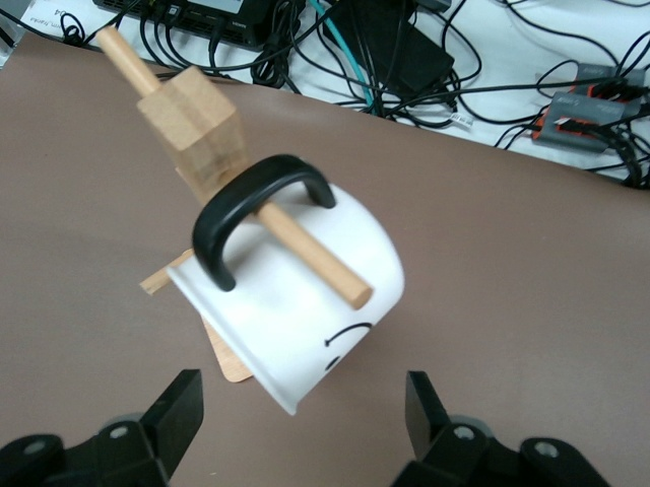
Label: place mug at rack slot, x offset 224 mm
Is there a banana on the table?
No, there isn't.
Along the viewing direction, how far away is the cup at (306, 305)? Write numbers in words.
One hundred sixty-eight millimetres.
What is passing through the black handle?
A wooden stick
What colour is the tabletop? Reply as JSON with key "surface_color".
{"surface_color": "brown"}
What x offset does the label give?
The label gives an x offset of 224 mm.
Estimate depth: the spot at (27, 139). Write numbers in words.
Five hundred millimetres.
